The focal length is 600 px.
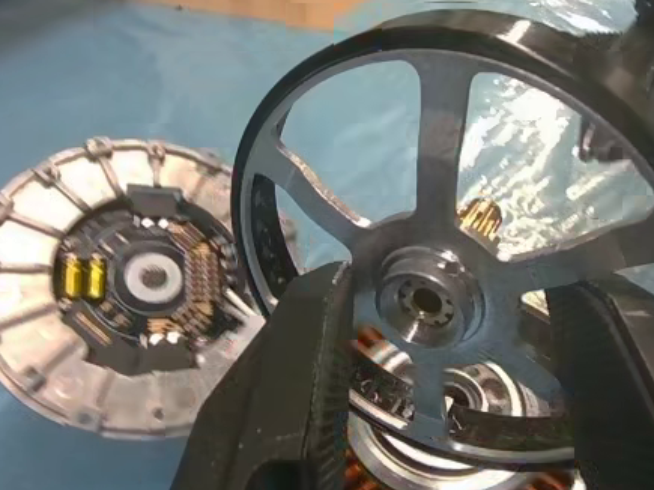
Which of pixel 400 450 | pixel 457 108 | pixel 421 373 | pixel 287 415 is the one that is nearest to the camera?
pixel 287 415

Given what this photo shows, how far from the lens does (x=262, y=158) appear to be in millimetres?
120

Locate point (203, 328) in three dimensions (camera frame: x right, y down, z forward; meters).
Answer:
(-0.035, 0.024, 0.175)

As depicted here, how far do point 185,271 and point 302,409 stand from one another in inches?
4.85

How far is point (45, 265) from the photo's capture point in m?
0.169

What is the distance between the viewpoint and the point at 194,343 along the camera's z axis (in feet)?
0.565

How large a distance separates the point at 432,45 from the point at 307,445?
0.189ft

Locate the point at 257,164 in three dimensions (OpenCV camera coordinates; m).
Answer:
(-0.014, -0.016, 0.123)

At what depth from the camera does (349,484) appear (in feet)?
0.511

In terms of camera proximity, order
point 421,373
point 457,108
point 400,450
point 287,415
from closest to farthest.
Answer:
point 287,415, point 457,108, point 421,373, point 400,450

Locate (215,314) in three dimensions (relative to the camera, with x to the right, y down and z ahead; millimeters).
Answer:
(-32, 21, 178)

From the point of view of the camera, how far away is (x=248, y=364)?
0.249 feet

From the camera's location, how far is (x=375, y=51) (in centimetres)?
9.1

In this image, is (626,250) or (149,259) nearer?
(626,250)

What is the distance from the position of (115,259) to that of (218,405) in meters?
0.119

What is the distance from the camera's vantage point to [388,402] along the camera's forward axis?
0.154 metres

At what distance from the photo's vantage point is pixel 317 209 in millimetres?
115

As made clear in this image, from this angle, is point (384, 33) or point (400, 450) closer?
point (384, 33)

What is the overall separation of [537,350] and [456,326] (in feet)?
0.050

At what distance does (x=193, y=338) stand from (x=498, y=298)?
100mm

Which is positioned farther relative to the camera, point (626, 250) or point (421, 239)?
point (421, 239)

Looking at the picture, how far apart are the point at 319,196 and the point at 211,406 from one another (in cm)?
5.1

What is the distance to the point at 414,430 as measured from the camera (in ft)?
0.485
